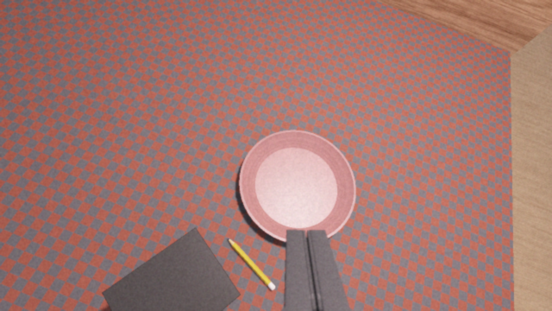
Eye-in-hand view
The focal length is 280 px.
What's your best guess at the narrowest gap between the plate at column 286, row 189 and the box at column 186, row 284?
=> 7.1 cm
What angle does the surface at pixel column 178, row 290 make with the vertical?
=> 90 degrees
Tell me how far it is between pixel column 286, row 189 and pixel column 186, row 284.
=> 21.2 cm
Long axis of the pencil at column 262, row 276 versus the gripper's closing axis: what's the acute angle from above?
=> 44 degrees
